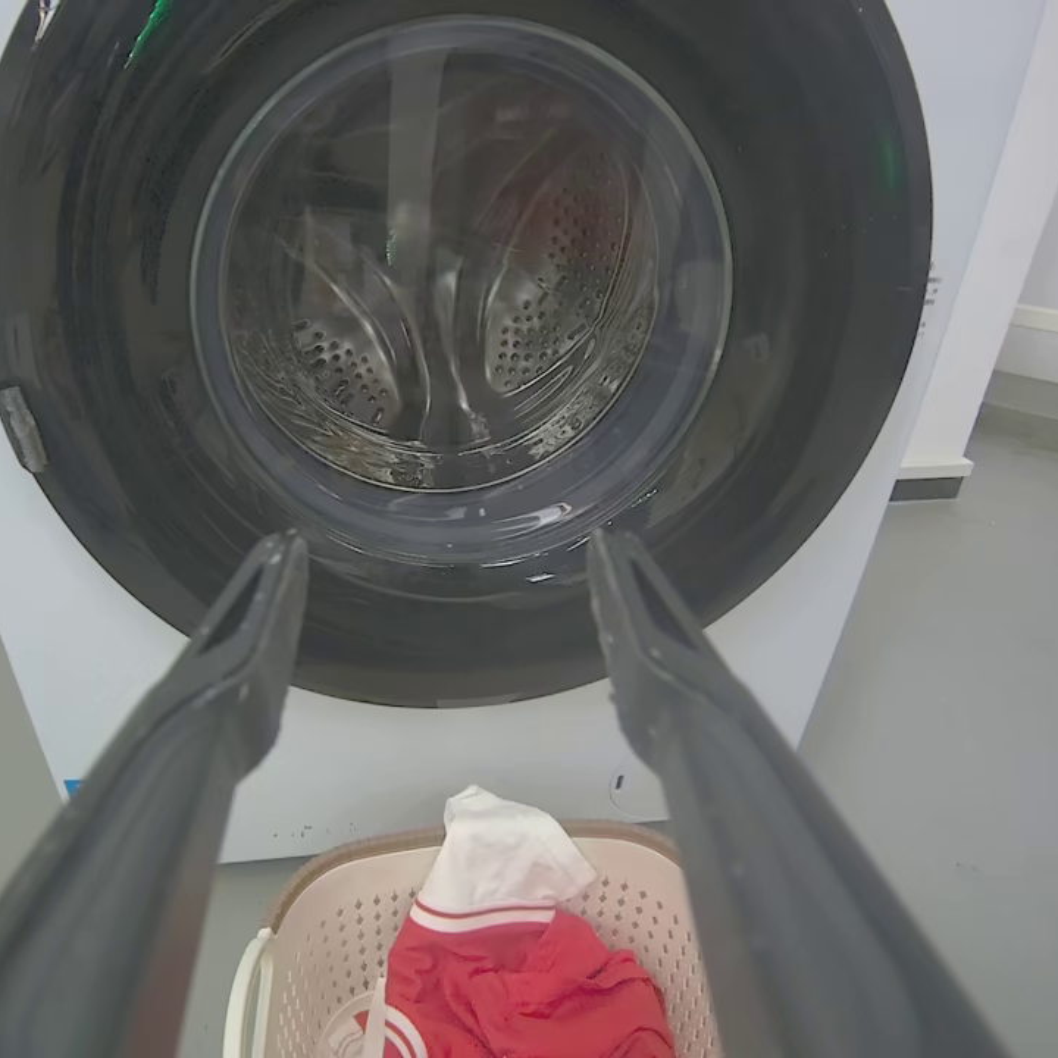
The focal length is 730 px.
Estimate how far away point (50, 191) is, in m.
0.328
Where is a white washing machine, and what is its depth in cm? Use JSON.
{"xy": [425, 281], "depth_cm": 44.9}
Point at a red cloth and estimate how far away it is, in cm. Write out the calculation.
Position in the image: (509, 982)
Edge pixels: (388, 980), (651, 980)
Apparent size = 651 - 388 = 263 px
Physical size ≈ 17.8 cm
Depth = focal length × physical size / apparent size = 730 × 17.8 / 263 = 49.4 cm
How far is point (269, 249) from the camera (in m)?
0.409
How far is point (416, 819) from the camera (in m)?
0.609
